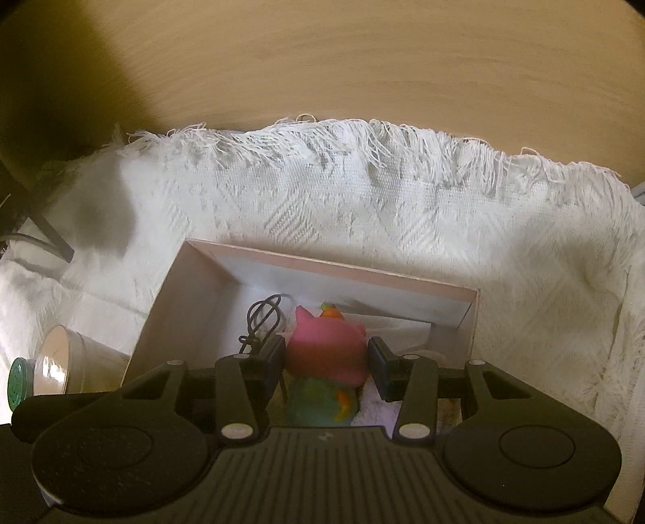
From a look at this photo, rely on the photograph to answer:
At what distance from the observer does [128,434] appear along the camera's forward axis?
4.7 cm

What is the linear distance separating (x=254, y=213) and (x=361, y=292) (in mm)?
105

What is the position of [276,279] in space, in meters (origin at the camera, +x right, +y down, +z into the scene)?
(-0.033, 0.001, 0.196)

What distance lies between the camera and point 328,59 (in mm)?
160

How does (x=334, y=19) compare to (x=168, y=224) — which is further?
(x=168, y=224)

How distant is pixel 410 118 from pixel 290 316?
0.534ft

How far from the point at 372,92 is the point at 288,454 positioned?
0.205m

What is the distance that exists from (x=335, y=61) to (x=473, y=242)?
15.9 cm

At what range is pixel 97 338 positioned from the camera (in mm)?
252

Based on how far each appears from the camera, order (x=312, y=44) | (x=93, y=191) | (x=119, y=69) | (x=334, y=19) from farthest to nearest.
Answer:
(x=93, y=191)
(x=119, y=69)
(x=312, y=44)
(x=334, y=19)

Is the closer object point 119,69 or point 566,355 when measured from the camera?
point 566,355

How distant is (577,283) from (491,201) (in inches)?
3.55

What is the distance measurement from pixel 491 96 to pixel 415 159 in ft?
0.236

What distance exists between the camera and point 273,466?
0.047m

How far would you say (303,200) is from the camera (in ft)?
0.698

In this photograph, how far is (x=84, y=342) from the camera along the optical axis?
0.537 feet

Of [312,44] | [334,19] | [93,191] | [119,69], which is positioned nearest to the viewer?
[334,19]

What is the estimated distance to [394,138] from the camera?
18.8 centimetres

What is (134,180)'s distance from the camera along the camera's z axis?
0.225 meters

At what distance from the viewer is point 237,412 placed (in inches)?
2.50

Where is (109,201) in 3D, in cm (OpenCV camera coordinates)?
(-23.4, -8.1, 25.4)

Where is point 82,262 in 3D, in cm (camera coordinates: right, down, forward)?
(-31.2, -1.9, 28.9)

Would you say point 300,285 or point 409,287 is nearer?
point 409,287
